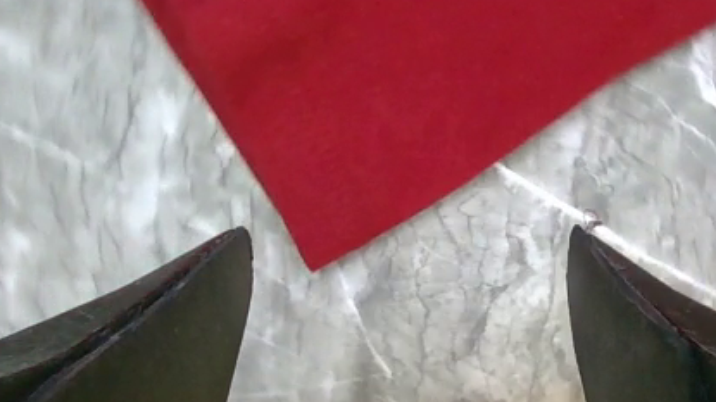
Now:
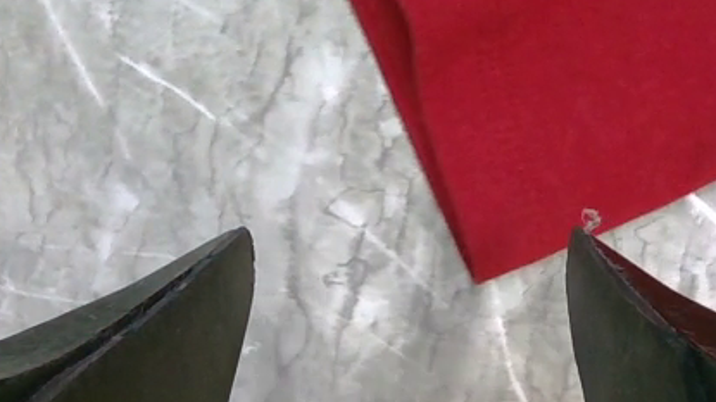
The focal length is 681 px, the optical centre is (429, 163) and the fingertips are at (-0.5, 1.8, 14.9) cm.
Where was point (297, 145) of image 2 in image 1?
[151, 176]
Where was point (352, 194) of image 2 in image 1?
[204, 210]
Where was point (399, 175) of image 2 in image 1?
[240, 188]
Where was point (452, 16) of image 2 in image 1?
[244, 49]
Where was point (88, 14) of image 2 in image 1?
out of view
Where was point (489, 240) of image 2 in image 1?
[314, 233]
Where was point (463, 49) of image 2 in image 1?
[261, 75]
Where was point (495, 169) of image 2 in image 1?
[309, 172]
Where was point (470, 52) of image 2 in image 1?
[268, 77]
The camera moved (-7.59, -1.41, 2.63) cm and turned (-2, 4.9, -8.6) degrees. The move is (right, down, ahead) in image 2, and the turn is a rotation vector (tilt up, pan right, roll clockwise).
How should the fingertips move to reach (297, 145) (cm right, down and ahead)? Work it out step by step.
In image 1: (151, 176)
Lens distortion: small
Without the rotation = (151, 176) rotated by (2, -4.9, 8.6) degrees = (83, 104)
Shift in x = 83 - 297 = -214 px
Pixels from centre = 83 - 429 = -346 px
Depth = (focal length · move right - pixels from centre · move ahead) / shift = (681 · (-7.59) - (-346) · 2.63) / (-214) = (-5168.79 - (-909.98)) / (-214) = -4258.81 / (-214) = 19.9 cm
Right of the camera = (x - centre x) · depth / focal length = (297 - 429) · 19.9 / 681 = -3.9 cm
Down from the camera = (y - centre y) · depth / focal length = (145 - 163) · 19.9 / 681 = -0.5 cm
Offset = (right, down, depth) - fingertips = (-3.9, -0.5, 19.9) - (-0.5, 1.8, 14.9) = (-3.4, -2.3, 5.0) cm
Between the fingers? no
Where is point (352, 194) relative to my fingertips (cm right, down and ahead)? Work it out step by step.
In image 1: (204, 210)
Lens distortion: small
Without the rotation = (204, 210) rotated by (2, -4.9, 8.6) degrees = (135, 148)
Shift in x = 135 - 352 = -217 px
Pixels from centre = 135 - 429 = -294 px
Depth = (focal length · move right - pixels from centre · move ahead) / shift = (681 · (-7.59) - (-294) · 2.63) / (-217) = (-5168.79 - (-773.22)) / (-217) = -4395.57 / (-217) = 20.3 cm
Right of the camera = (x - centre x) · depth / focal length = (352 - 429) · 20.3 / 681 = -2.3 cm
Down from the camera = (y - centre y) · depth / focal length = (194 - 163) · 20.3 / 681 = 0.9 cm
Offset = (right, down, depth) - fingertips = (-2.3, 0.9, 20.3) - (-0.5, 1.8, 14.9) = (-1.8, -0.9, 5.4) cm
Between the fingers? no
